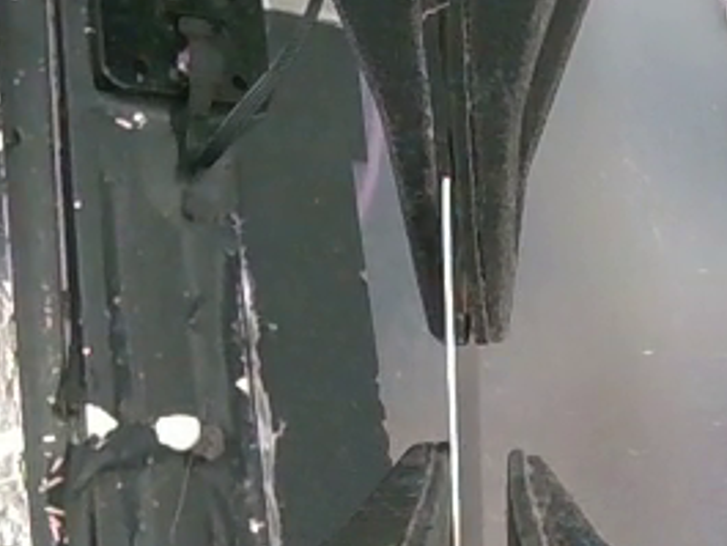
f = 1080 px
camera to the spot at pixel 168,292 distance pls 409 millimeters.
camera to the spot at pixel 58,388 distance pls 377 millimeters.
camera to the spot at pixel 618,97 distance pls 576 millimeters.
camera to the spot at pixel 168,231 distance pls 417 millimeters.
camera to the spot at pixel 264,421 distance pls 408 millimeters.
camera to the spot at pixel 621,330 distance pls 524 millimeters.
